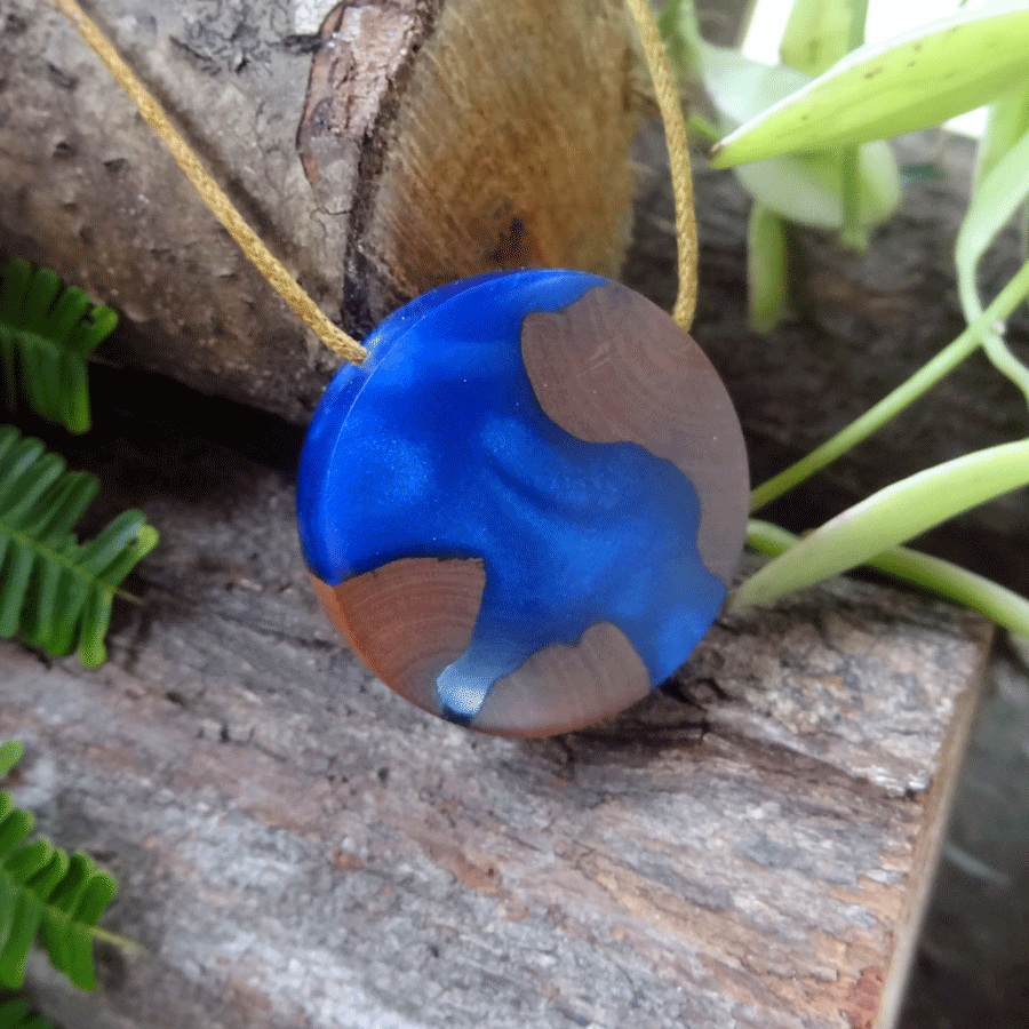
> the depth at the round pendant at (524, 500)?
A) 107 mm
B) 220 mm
A
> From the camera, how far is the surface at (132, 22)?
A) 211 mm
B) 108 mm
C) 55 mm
B
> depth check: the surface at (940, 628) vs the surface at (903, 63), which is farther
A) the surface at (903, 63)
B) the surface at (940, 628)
B
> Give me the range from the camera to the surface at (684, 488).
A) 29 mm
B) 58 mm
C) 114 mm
C
